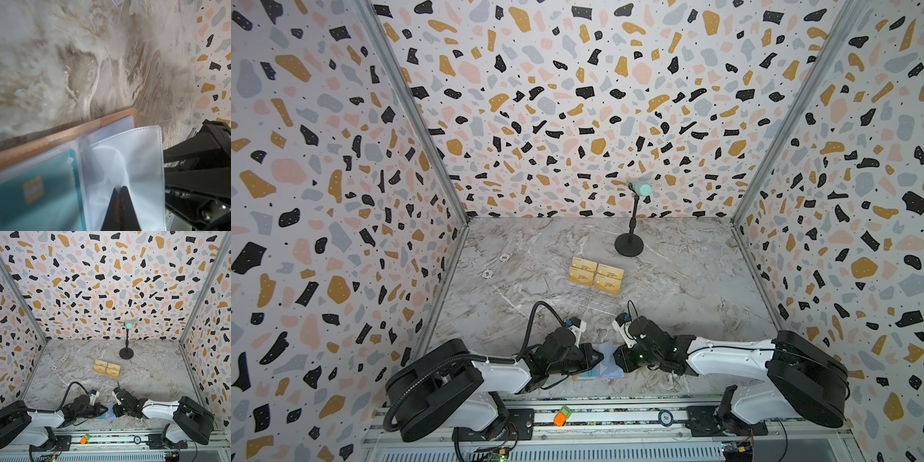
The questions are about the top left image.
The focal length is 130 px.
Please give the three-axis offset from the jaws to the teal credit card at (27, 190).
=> left by 4.4 cm / up by 3.1 cm / back by 1.8 cm
